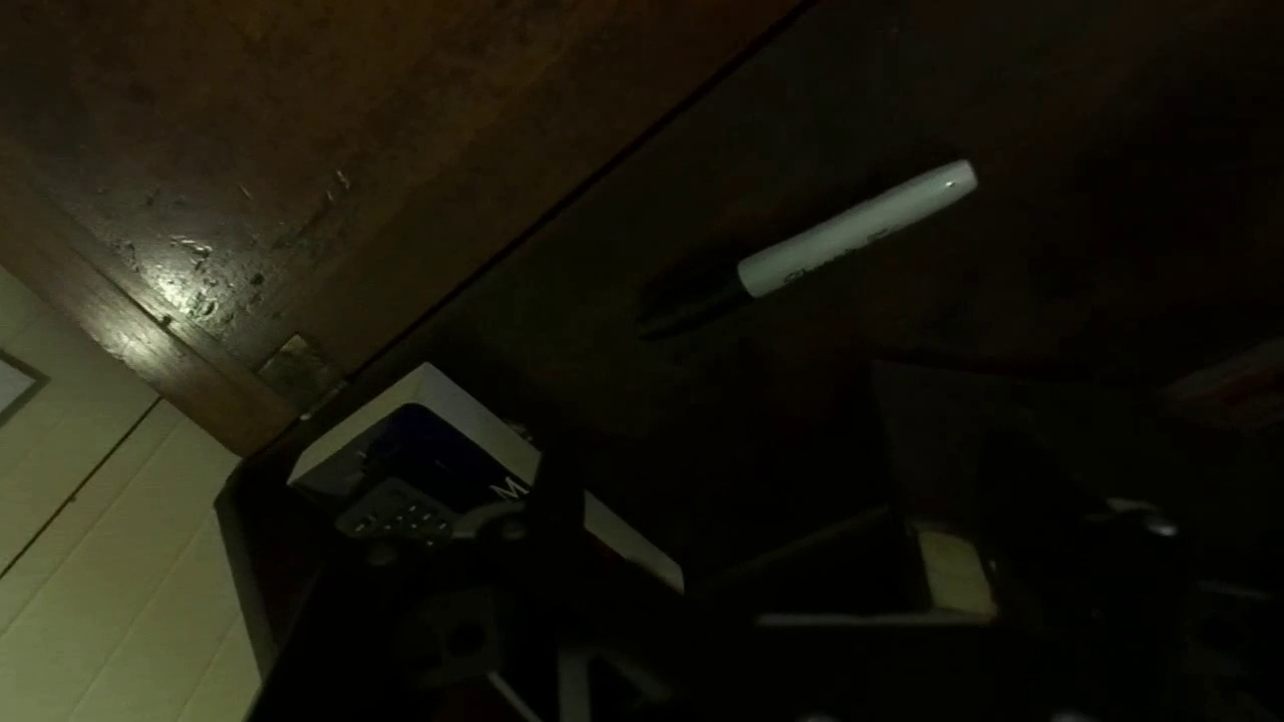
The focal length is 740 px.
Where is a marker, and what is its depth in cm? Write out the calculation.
Position in the image: (929, 192)
Edges: (642, 328), (973, 174)
Span in the image = sqrt((973 - 642)**2 + (328 - 174)**2) = 365 px
Actual span ~ 13.4 cm
Depth = focal length * actual span / span in the image = 740 * 13.4 / 365 = 27.2 cm
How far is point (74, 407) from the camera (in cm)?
76.3
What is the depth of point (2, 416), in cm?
70.8
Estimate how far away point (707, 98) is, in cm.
25.6
